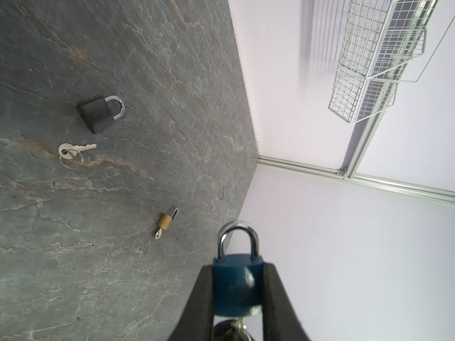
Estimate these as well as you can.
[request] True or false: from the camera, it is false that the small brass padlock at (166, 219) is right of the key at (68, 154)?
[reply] false
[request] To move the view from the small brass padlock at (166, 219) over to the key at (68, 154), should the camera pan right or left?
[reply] left
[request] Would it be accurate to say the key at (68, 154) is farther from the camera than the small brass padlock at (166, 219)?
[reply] no
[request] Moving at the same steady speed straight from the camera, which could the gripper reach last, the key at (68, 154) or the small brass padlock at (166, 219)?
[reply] the small brass padlock
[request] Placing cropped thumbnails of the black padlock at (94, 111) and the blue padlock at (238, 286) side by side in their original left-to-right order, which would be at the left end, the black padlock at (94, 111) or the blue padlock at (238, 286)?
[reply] the black padlock
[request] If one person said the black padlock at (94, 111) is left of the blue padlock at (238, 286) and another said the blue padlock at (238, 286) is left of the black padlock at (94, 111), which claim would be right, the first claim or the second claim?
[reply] the first claim
